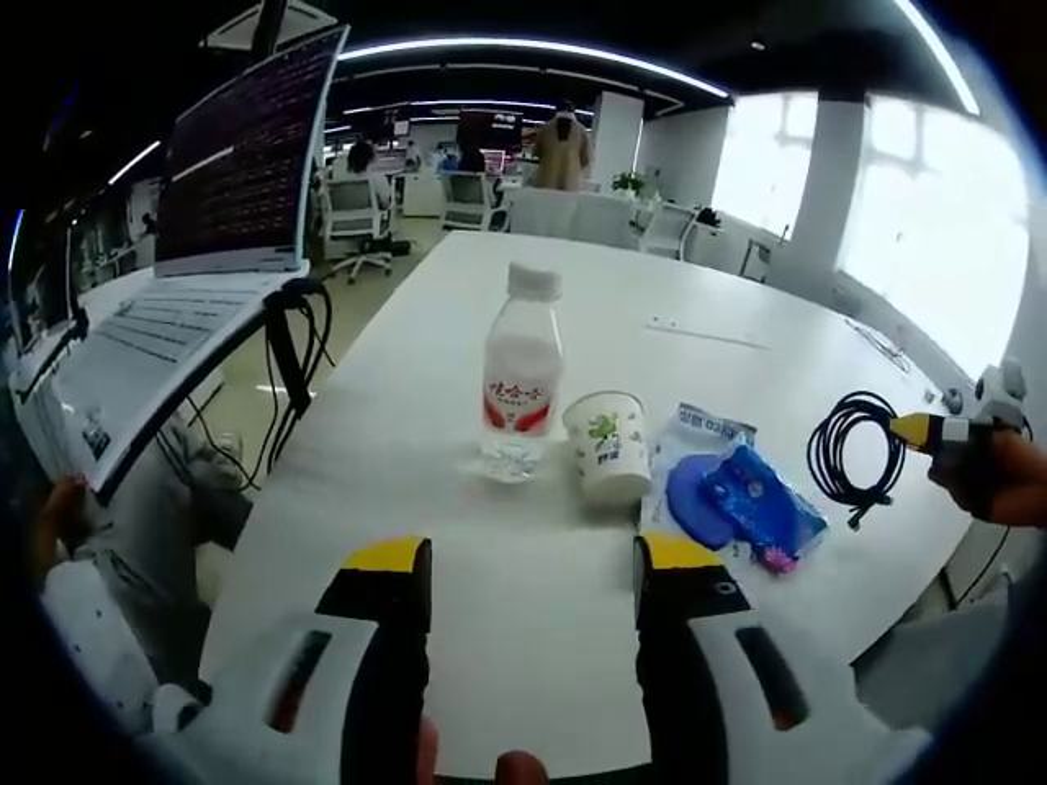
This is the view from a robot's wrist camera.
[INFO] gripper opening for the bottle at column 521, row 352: 0.05 m
